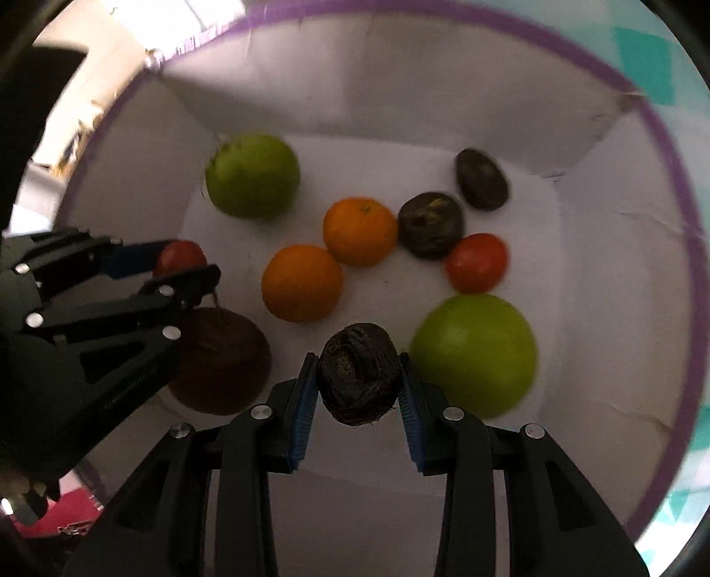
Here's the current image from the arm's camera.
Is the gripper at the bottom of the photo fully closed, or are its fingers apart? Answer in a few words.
Fingers apart, partly open

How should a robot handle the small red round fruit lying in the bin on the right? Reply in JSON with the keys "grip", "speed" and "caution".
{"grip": "light pinch from both sides", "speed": "slow", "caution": "avoid squeezing hard, as it may bruise or burst"}

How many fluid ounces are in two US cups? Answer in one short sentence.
Two US cups hold 16 US fluid ounces.

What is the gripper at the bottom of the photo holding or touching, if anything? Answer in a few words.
A dark, wrinkled, roundish object

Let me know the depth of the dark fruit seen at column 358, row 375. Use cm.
10.2 cm or so.

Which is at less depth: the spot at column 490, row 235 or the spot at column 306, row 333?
It's the spot at column 490, row 235.

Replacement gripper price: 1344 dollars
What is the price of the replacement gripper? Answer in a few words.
1344 dollars

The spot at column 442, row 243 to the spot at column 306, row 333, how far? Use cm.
They're about 9.6 cm apart.

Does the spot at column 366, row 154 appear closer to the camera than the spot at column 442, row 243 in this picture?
No.

